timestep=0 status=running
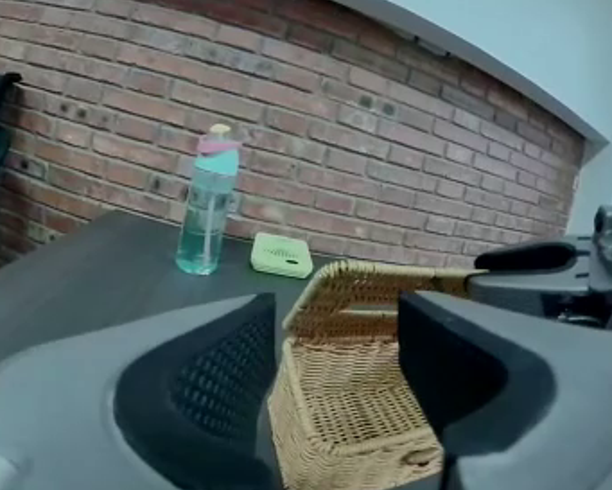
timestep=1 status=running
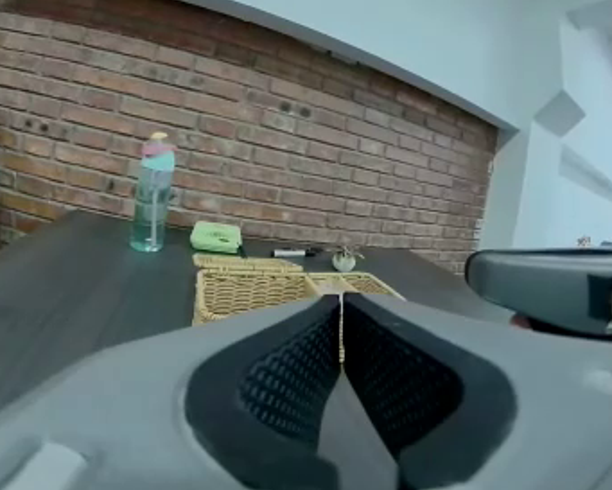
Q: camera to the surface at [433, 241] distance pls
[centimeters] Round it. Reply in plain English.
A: The camera is 119 centimeters from the surface at [433, 241].
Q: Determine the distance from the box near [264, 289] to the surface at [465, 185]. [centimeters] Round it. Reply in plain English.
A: They're about 114 centimeters apart.
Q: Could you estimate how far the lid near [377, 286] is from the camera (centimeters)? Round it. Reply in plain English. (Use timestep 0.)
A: 22 centimeters from the camera.
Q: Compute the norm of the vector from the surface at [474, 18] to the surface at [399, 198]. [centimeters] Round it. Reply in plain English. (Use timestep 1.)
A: My estimate is 89 centimeters.
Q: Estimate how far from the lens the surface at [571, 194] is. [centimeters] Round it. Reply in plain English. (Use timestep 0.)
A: Somewhere near 89 centimeters.
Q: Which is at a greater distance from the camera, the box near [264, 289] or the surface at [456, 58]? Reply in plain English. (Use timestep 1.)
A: The surface at [456, 58], it's more distant.
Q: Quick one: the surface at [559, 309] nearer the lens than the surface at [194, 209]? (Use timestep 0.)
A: Yes.
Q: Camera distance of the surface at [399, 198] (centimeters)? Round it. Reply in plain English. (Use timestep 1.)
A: I'd estimate 105 centimeters.
